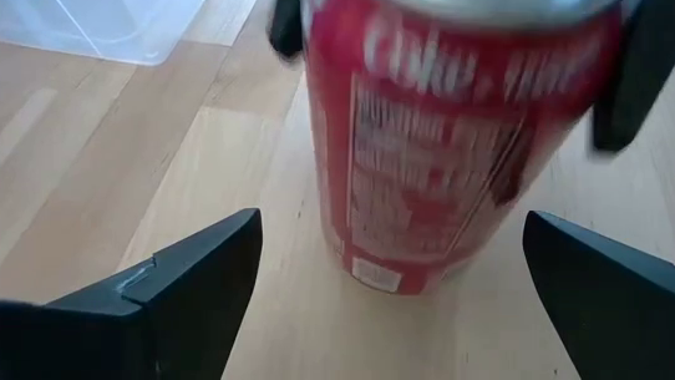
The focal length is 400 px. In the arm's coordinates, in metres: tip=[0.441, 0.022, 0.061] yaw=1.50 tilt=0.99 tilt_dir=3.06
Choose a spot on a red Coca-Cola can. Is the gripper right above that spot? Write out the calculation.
Red Coca-Cola can: at (462, 23)
Spot straight below the gripper: (380, 230)
Gap right in the image ≈ 0.009 m
Gap up in the image ≈ 0.007 m
Image right, in the arm's axes = (cos(yaw), sin(yaw)) = (cos(1.50), sin(1.50)) = (0.071, 0.997)
Image up, in the arm's axes = (-sin(yaw), cos(yaw)) = (-0.997, 0.071)
Move = gap right * image right + gap up * image up = 0.009 * (0.071, 0.997) + 0.007 * (-0.997, 0.071) = (-0.006, 0.009) m
New position = tip + move = (0.441, 0.022) + (-0.006, 0.009) = (0.435, 0.031) m
Distance to move = sqrt((-0.006)^2 + 0.009^2) = 0.011 m
Lined up (within 0.02 m)? 0.011 < 0.02, so yes
